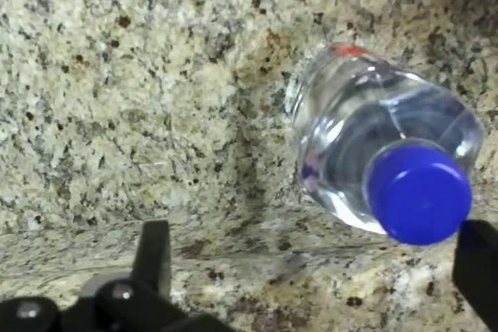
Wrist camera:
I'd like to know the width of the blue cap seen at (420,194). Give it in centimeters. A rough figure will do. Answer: Around 3 centimeters across.
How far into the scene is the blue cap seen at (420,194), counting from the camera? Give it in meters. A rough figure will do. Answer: It's 0.16 meters away.
